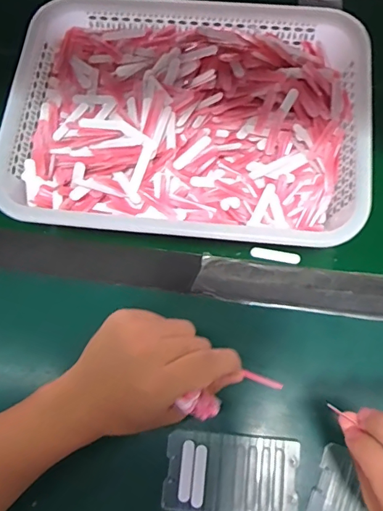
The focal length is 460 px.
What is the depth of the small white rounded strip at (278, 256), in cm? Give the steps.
Edge pixels: (249, 251), (300, 260)
Actual size ~ 5.6 cm
Size in pixels = sqrt((300 - 249)**2 + (260 - 251)**2) = 52 px
Distance = focal length * actual size / size in pixels = 460 * 5.6 / 52 = 49.5 cm
